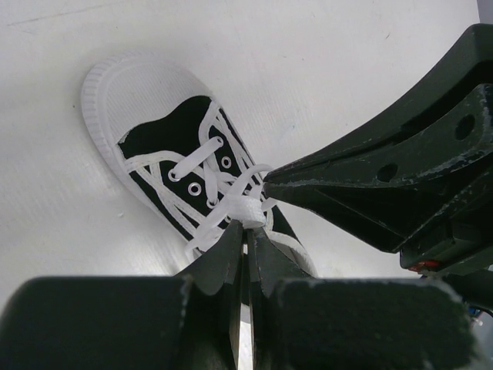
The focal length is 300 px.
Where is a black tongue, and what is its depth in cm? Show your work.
Position in the image: (173, 132)
Edge pixels: (127, 158), (202, 119)
Apparent span = sqrt((202 - 127)**2 + (158 - 119)**2) = 85 px
Physical span ~ 5.7 cm
Depth = focal length * physical span / apparent span = 300 * 5.7 / 85 = 20.1 cm
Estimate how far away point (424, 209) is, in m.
0.132
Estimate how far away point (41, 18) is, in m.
0.194
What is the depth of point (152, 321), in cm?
3.1
